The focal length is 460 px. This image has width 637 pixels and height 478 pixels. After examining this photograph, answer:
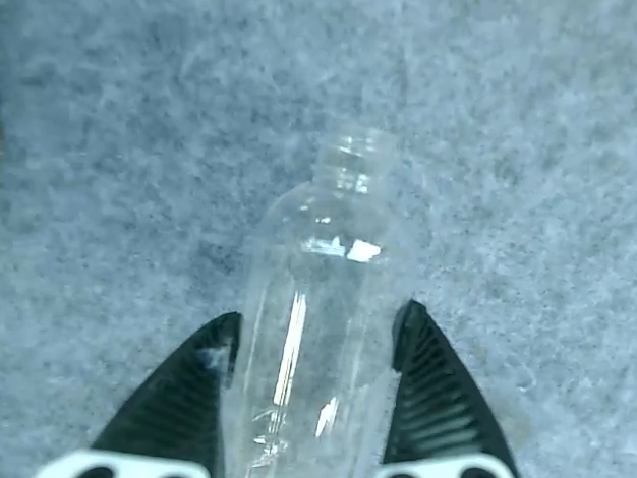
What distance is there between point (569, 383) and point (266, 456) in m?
0.100

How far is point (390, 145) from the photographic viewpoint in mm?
123

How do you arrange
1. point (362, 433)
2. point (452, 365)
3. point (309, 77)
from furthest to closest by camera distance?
point (362, 433), point (309, 77), point (452, 365)

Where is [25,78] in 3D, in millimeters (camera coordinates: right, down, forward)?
(-73, -40, 115)

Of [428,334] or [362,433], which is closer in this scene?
[428,334]

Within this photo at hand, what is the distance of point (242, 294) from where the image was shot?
0.132 meters

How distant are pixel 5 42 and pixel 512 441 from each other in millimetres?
188

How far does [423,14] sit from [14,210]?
0.388 ft

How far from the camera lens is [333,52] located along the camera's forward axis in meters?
0.116

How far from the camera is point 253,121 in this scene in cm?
12.0

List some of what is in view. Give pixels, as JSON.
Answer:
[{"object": "clear bottle", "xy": [328, 300]}]

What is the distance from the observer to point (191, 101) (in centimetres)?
11.8

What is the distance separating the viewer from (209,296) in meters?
0.134

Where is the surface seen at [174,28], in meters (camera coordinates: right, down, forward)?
(-0.035, -0.051, 0.113)

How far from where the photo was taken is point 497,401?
14.8 cm

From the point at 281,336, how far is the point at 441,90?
0.081 meters

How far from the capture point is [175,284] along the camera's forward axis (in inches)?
5.23

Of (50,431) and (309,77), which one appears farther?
(50,431)
